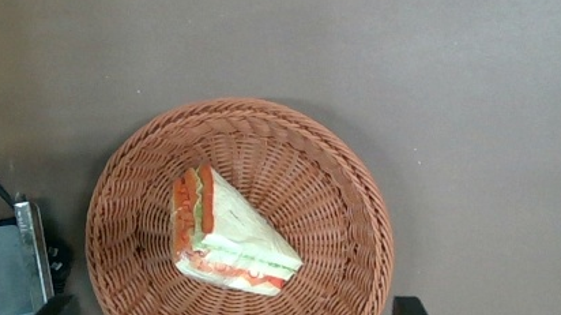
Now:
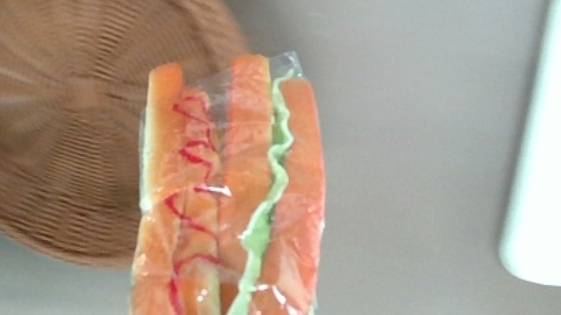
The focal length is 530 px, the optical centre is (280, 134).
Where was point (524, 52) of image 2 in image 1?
out of view
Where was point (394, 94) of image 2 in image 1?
[484, 200]
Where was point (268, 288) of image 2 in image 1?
moved
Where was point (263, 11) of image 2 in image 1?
[372, 153]
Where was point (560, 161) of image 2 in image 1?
out of view
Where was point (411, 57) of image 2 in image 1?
[493, 169]
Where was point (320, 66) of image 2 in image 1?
[422, 187]
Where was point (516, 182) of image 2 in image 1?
out of view
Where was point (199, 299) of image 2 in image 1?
moved
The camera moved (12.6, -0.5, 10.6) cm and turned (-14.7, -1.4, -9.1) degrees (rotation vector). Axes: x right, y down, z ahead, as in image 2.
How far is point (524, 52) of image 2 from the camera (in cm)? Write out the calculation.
In image 1: out of view, so can't triangulate
Depth by eye ≈ 40.2 cm
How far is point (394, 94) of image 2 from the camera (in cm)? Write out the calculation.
In image 1: (484, 200)
Lens distortion: small
Corrected for the turn = (484, 200) rotated by (14.7, 1.4, 9.1) degrees = (495, 97)
Disparity in x = 495 - 394 = 101 px
Pixels from centre = 495 - 280 = 215 px
Depth = (focal length × move right - pixels from centre × move ahead) / disparity = (530 × 12.6 - 215 × 10.6) / 101 = (6678 - 2279) / 101 = 4399 / 101 = 43.6 cm
